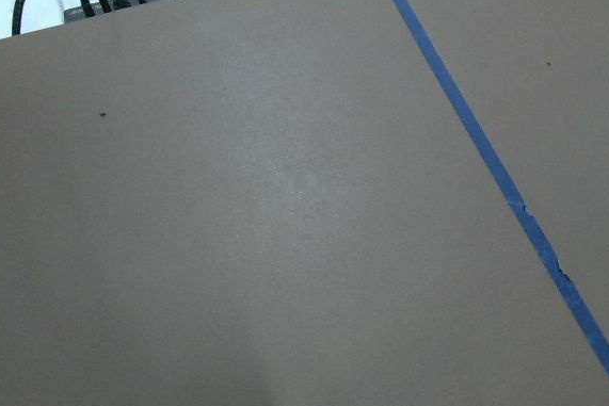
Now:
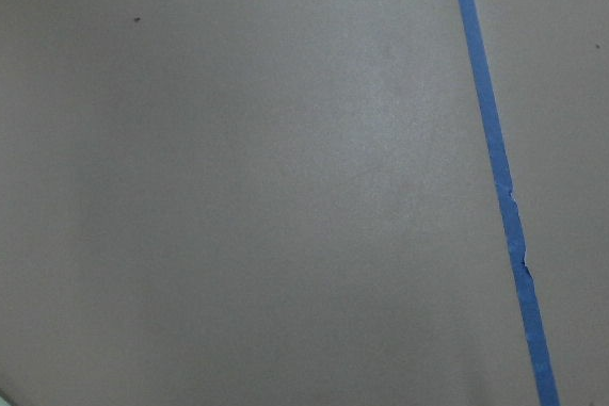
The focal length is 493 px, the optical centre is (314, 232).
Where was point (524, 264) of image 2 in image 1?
[561, 272]
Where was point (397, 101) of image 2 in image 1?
[392, 145]
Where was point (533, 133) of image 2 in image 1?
[524, 149]
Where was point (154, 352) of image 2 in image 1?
out of view
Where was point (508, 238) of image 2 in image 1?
[537, 250]
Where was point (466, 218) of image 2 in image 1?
[494, 241]
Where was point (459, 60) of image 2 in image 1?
[435, 96]
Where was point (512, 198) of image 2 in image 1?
[528, 213]
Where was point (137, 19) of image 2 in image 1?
[102, 114]
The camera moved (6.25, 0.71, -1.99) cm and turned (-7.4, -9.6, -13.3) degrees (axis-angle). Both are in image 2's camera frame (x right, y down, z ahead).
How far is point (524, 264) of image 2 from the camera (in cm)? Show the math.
Same point in image 1: (561, 272)
Lens distortion: small
Corrected for the turn = (561, 272) rotated by (7.4, 9.6, 13.3) degrees = (660, 281)
Parallax in x = 660 - 524 = 136 px
Pixels from centre = 660 - 314 = 346 px
Depth = (focal length × move right - pixels from centre × move ahead) / parallax = (493 × 6.25 - 346 × (-1.99)) / 136 = (3081.25 - (-688.54)) / 136 = 3769.79 / 136 = 27.7 cm
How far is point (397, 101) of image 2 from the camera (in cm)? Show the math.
Same point in image 1: (392, 145)
Lens distortion: small
Corrected for the turn = (392, 145) rotated by (7.4, 9.6, 13.3) degrees = (510, 104)
Parallax in x = 510 - 397 = 113 px
Pixels from centre = 510 - 314 = 196 px
Depth = (focal length × move right - pixels from centre × move ahead) / parallax = (493 × 6.25 - 196 × (-1.99)) / 113 = (3081.25 - (-390.04)) / 113 = 3471.29 / 113 = 30.7 cm
